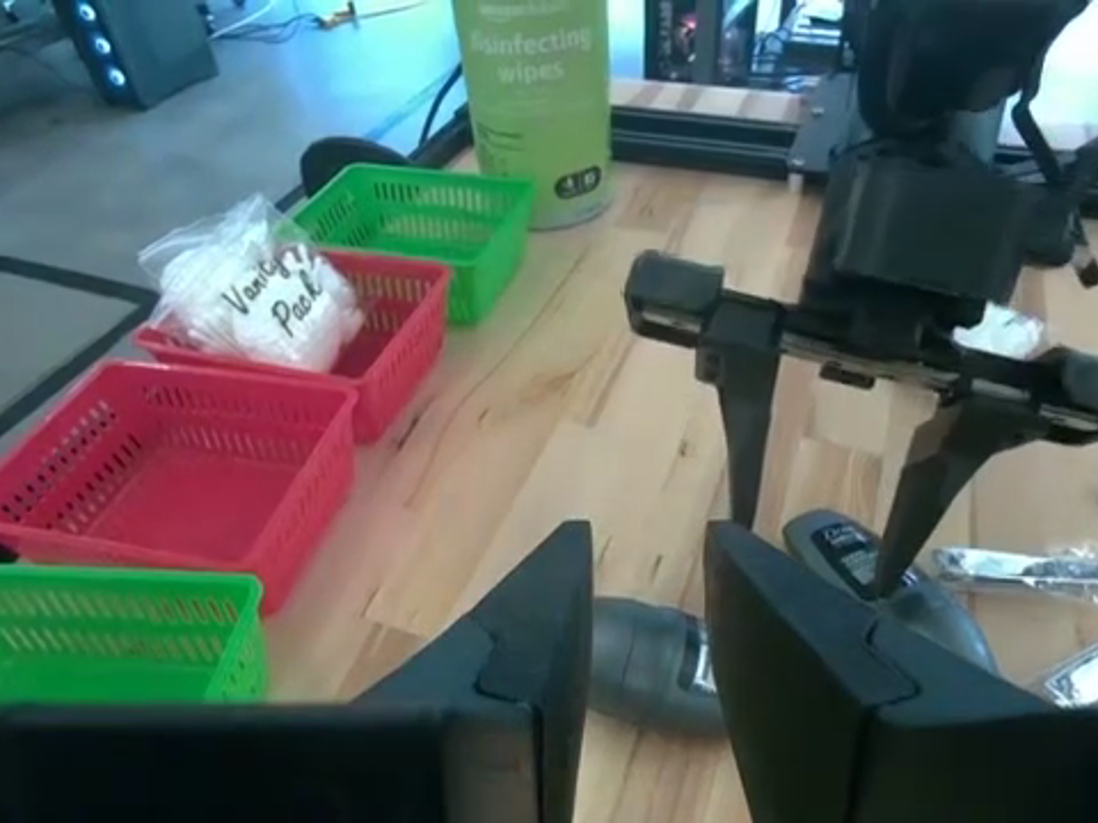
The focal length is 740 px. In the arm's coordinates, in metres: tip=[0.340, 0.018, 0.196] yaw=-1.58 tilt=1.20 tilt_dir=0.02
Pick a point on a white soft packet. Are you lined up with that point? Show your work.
White soft packet: pixel (257, 298)
Where the gripper would land if lowered straight down: below the image
Error right in the image ≈ -0.206 m
Error up in the image ≈ 0.284 m
Image right, in the arm's axes = (cos(yaw), sin(yaw)) = (cos(-1.58), sin(-1.58)) = (-0.009, -1.000)
Image up, in the arm's axes = (-sin(yaw), cos(yaw)) = (1.000, -0.009)
Move = error right × image right + error up × image up = -0.206 × (-0.009, -1.000) + 0.284 × (1.000, -0.009) = (0.286, 0.203) m
New position = tip + move = (0.340, 0.018) + (0.286, 0.203) = (0.626, 0.221) m
Distance to move = √(0.286² + 0.203²) = 0.351 m
Lined up (within 0.02 m)? 0.351 ≥ 0.02, so no
